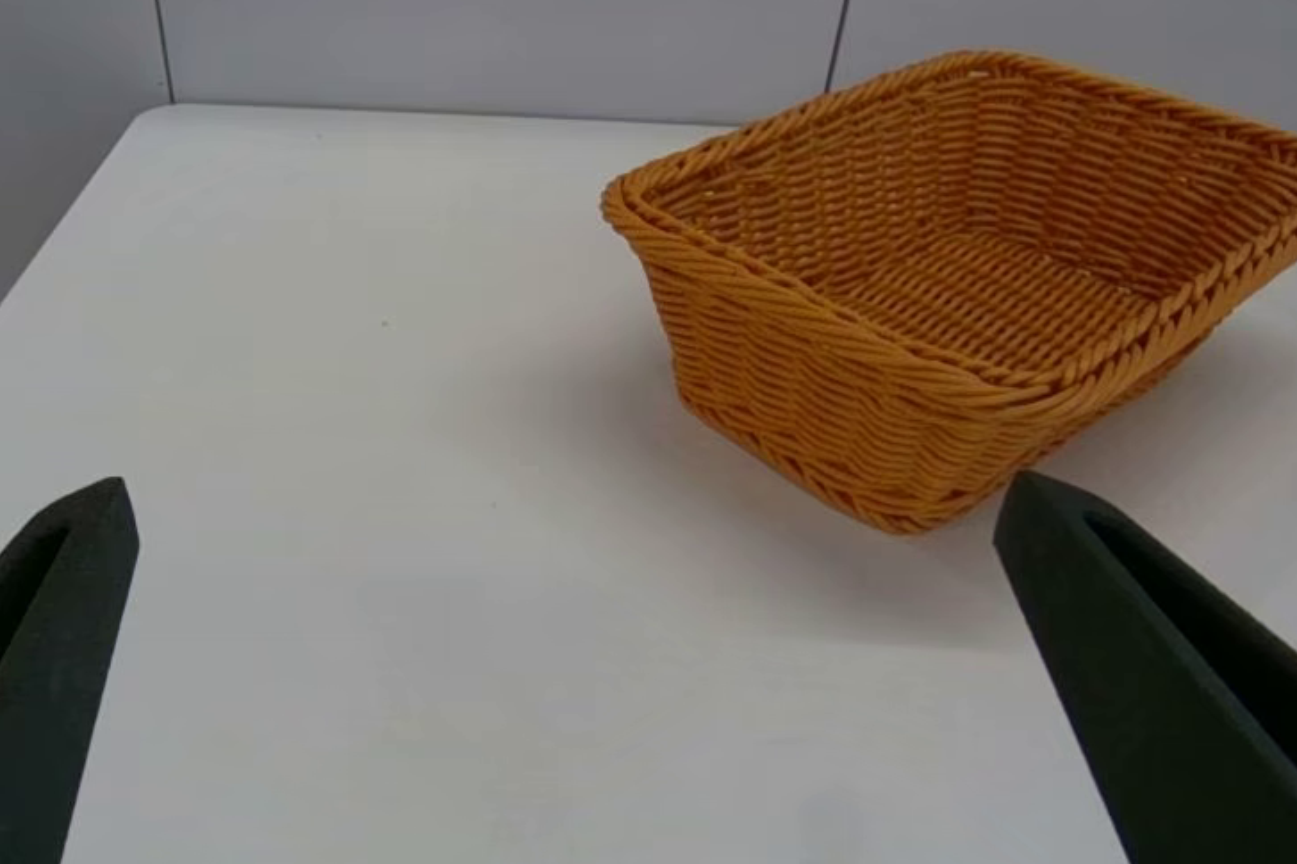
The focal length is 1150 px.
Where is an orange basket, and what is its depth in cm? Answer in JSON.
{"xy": [953, 252], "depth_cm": 58.9}
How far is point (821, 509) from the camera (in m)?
0.443
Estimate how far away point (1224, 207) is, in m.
0.505
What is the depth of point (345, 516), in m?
0.426
